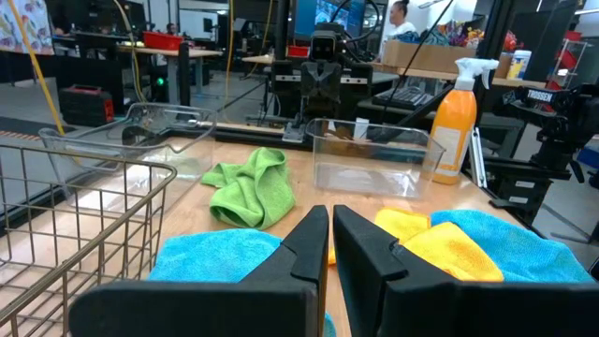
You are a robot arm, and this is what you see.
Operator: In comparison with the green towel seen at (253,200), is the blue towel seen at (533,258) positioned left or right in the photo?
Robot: right
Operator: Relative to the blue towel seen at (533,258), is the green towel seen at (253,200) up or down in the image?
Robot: up
